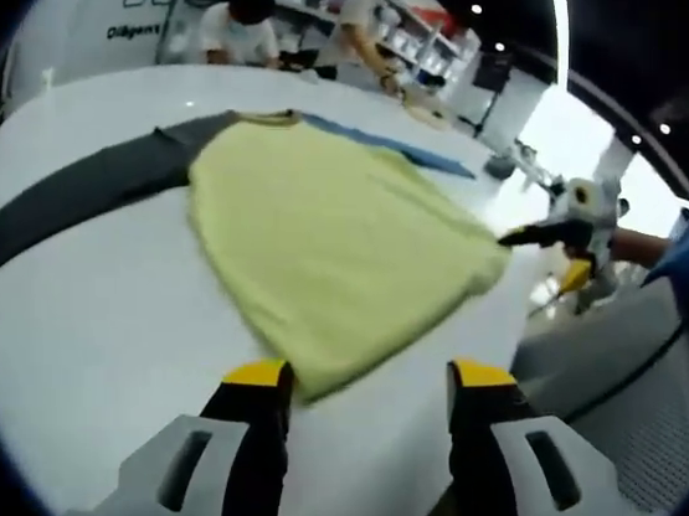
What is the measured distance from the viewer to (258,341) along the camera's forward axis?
0.14 m

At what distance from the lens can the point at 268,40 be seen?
0.98 meters

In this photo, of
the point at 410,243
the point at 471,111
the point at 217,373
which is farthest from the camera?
the point at 471,111

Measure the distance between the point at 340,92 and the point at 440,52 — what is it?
363.7 centimetres

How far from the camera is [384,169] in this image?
384mm

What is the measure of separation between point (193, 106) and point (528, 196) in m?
1.09

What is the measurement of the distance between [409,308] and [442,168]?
17.05 inches

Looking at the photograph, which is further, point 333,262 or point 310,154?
point 310,154

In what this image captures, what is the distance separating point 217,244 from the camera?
0.17 m

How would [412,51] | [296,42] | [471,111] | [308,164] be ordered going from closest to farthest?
[308,164]
[296,42]
[412,51]
[471,111]

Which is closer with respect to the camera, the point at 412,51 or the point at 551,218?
the point at 551,218

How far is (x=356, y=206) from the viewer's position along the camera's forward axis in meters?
0.27

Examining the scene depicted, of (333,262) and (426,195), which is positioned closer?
(333,262)

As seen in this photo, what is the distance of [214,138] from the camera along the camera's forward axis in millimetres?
279

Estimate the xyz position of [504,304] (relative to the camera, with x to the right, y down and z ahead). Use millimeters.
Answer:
(170, 52, 242)

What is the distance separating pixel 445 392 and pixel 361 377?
5.9 centimetres

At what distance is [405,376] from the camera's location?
0.15 meters

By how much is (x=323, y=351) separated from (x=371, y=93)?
5.006ft

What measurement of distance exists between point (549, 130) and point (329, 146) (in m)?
5.54

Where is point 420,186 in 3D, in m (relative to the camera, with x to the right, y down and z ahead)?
(0.116, -0.110, 0.386)

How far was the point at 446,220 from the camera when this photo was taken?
0.33m

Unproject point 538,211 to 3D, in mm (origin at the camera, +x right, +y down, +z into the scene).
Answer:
(648, -153, 705)

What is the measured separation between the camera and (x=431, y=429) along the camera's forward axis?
12.6 centimetres
